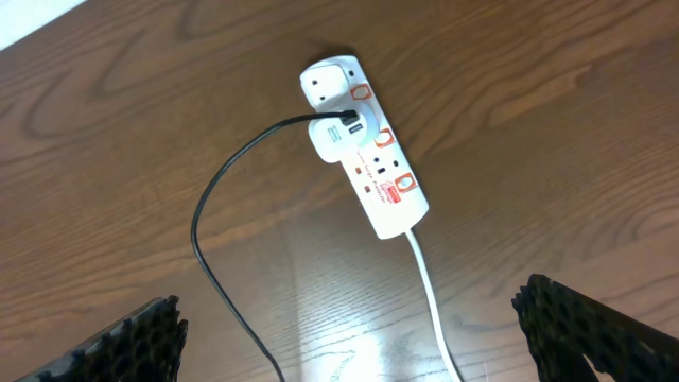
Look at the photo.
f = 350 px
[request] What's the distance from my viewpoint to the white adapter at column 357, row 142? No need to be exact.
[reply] 342 mm
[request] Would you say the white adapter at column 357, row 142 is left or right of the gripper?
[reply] right
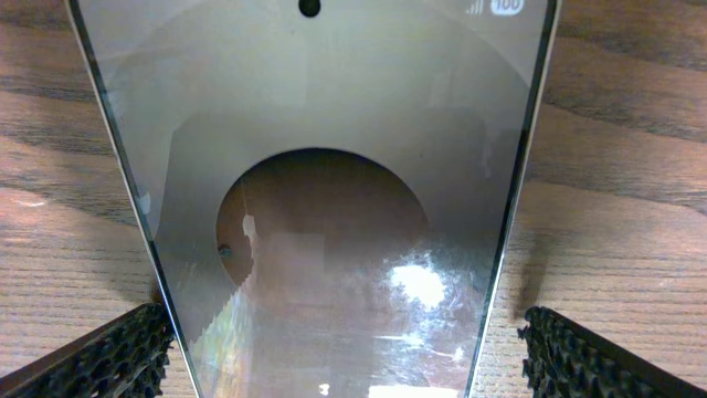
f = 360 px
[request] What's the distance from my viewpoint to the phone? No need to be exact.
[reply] 70 mm
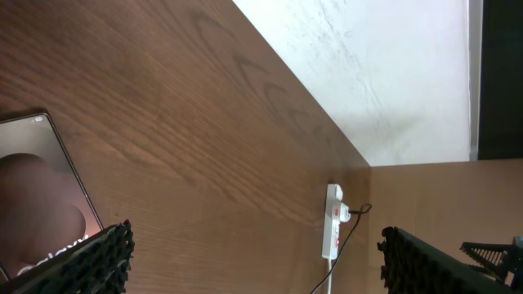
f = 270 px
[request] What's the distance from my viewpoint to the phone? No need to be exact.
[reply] 248 mm
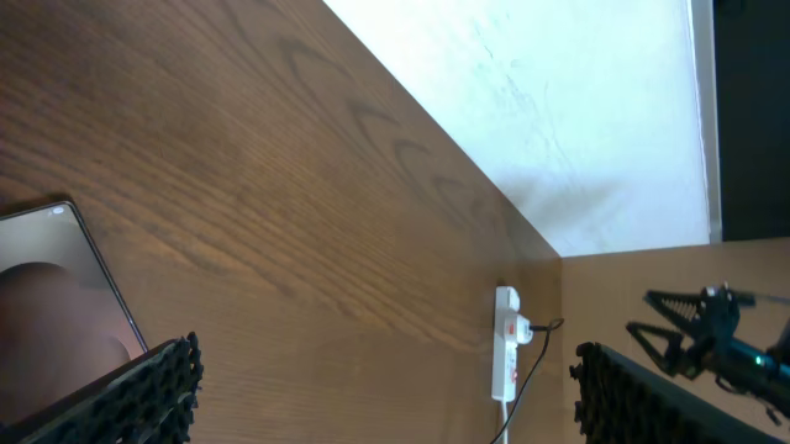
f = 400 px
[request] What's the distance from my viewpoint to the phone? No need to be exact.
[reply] 249 mm
